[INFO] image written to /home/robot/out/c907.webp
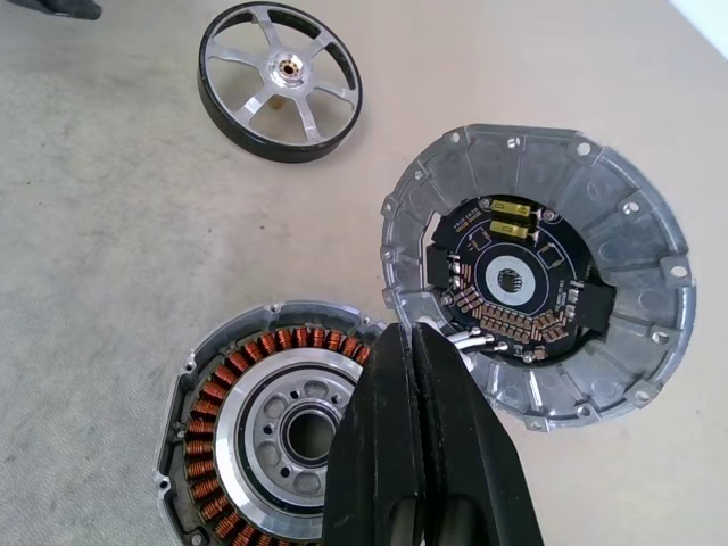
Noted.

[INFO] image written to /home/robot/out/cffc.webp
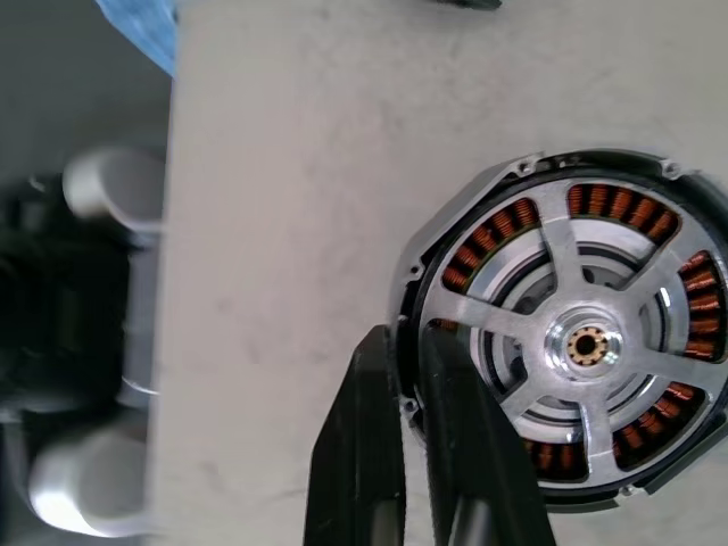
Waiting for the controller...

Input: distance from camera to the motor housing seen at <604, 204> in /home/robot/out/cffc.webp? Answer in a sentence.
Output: That's 87 mm.
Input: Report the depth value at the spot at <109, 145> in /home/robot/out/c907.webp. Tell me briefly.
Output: About 174 mm.
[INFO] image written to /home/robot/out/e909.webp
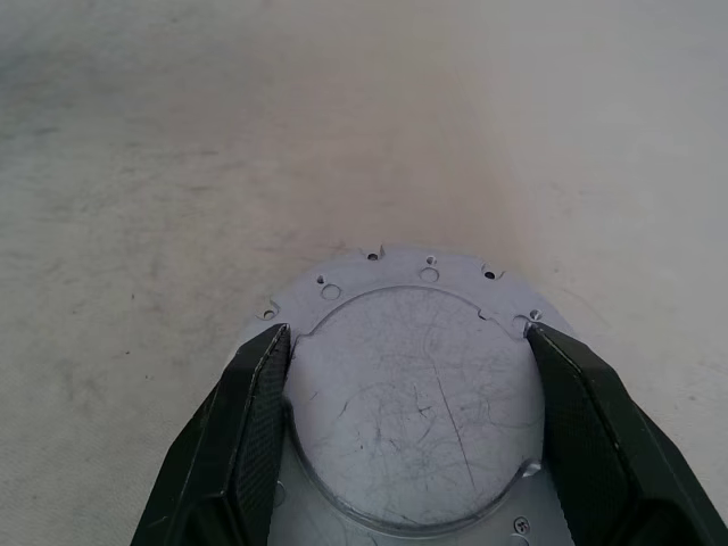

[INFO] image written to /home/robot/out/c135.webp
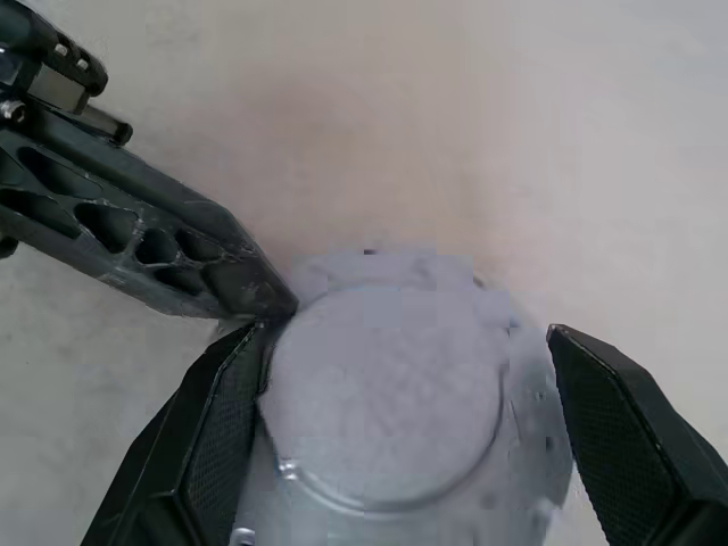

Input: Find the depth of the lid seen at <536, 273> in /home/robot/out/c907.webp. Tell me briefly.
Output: 105 mm from the camera.
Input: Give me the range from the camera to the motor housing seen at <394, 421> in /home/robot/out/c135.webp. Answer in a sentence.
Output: The depth is 83 mm.
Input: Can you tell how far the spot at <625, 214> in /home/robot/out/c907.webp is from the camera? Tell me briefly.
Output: About 87 mm.
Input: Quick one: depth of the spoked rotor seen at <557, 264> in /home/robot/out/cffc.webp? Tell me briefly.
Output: Depth: 88 mm.
